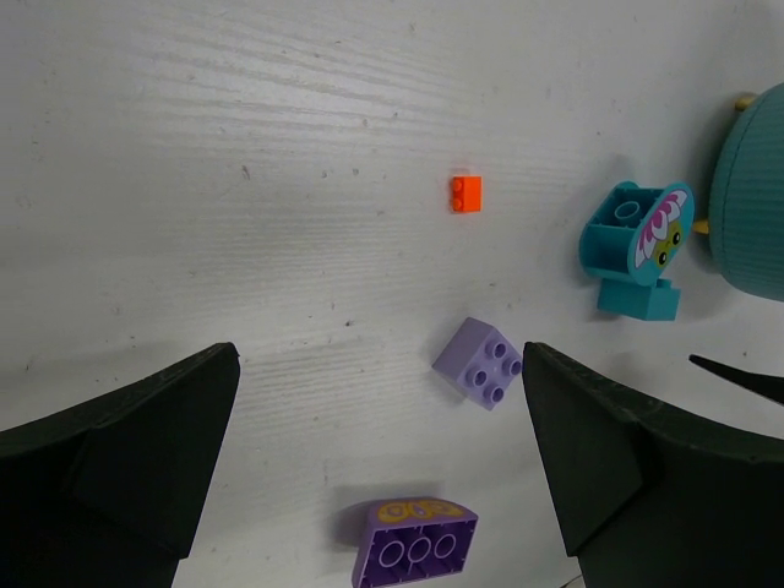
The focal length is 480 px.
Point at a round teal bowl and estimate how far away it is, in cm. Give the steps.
Position in the image: (747, 195)
Endpoints: (746, 112), (746, 290)
Span in pixels = 290 - 112 = 178 px
Physical span ≈ 11.5 cm
Depth = focal length × physical span / span in pixels = 480 × 11.5 / 178 = 31.0 cm
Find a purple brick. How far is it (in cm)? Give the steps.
Position in the image: (480, 361)
Endpoints: (451, 339), (510, 383)
Span in pixels = √((510 - 451)² + (383 - 339)²) = 74 px
Physical span ≈ 3.6 cm
Depth = focal length × physical span / span in pixels = 480 × 3.6 / 74 = 23.4 cm
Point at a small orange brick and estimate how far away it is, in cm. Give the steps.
Position in the image: (467, 186)
Endpoints: (466, 177), (466, 212)
Span in pixels = 212 - 177 = 35 px
Physical span ≈ 1.6 cm
Depth = focal length × physical span / span in pixels = 480 × 1.6 / 35 = 21.9 cm
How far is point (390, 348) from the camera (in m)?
0.218
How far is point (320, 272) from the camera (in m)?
0.193
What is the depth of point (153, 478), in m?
0.100
